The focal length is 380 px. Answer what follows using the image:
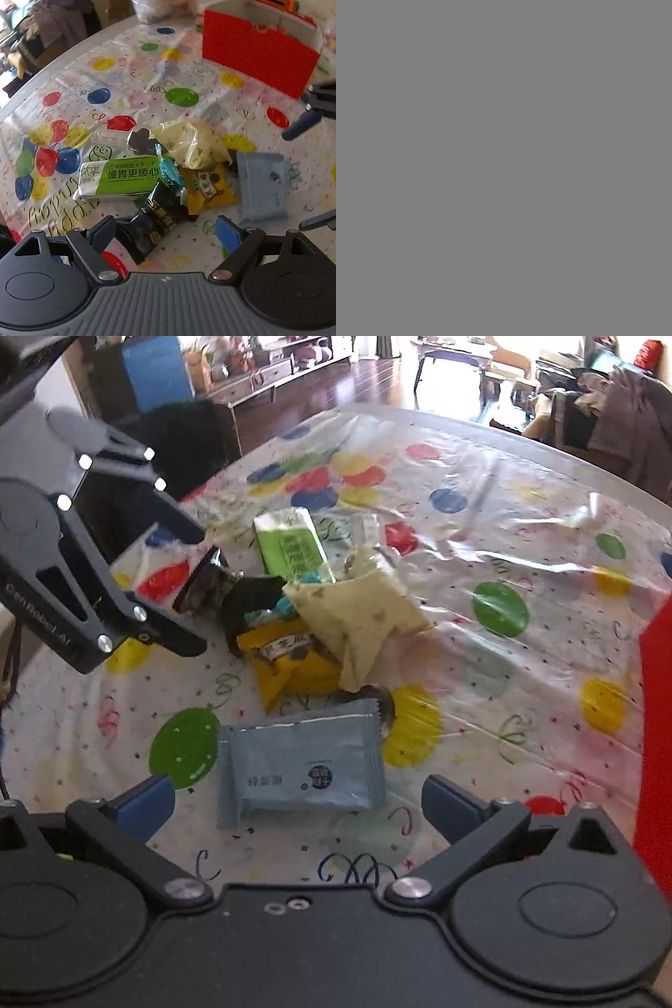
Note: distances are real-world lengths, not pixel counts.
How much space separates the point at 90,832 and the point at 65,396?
2.04 m

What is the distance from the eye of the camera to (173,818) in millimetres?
186

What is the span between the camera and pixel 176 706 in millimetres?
226

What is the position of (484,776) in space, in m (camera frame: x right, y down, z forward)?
(0.083, 0.056, 0.196)

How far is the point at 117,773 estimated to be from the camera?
201 millimetres

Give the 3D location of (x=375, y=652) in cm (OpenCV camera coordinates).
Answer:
(2.1, -1.0, 20.6)

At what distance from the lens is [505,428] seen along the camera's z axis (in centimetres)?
193.8

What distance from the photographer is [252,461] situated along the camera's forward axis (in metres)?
0.40

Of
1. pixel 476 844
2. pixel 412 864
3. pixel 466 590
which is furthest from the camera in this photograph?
pixel 466 590

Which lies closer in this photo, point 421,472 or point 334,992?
point 334,992

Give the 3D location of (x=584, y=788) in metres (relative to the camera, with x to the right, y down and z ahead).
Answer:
(0.149, 0.066, 0.187)

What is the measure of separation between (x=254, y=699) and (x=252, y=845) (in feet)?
0.28

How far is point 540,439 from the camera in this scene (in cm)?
150.5

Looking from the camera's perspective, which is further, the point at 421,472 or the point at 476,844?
the point at 421,472

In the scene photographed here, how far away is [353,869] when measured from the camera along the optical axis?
0.566 ft

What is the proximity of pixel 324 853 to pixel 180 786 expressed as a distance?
0.09 meters

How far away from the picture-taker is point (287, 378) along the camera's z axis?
8.311 ft

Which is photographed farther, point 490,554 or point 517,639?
point 490,554

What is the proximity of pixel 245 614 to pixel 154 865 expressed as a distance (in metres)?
0.19

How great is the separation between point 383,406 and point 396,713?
0.52 meters

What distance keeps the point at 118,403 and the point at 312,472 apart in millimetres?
2062

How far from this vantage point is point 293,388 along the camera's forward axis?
2.75 metres

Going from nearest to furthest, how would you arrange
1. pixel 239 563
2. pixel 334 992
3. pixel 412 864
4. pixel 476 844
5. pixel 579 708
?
pixel 334 992, pixel 476 844, pixel 412 864, pixel 579 708, pixel 239 563
